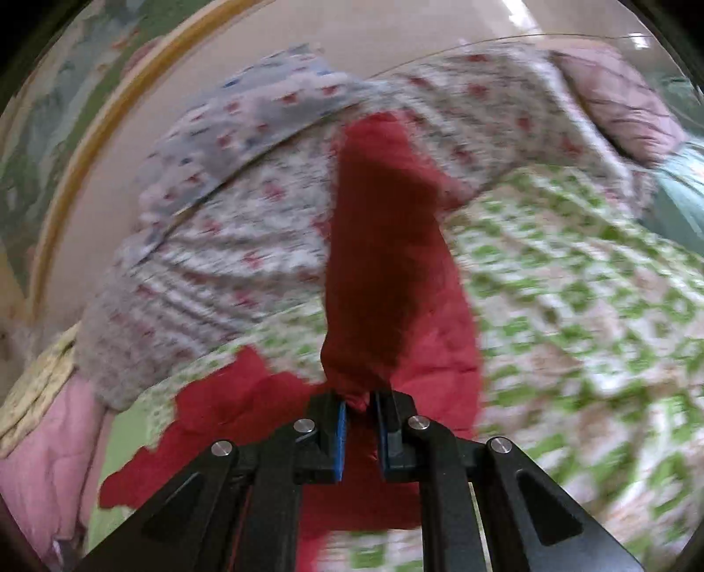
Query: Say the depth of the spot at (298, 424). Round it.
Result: 8 centimetres.
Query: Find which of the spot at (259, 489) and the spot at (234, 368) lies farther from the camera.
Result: The spot at (234, 368).
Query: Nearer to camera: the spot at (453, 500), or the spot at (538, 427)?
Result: The spot at (453, 500).
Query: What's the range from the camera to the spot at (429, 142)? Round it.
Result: 41 centimetres.
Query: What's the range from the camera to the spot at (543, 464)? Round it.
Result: 14 centimetres.
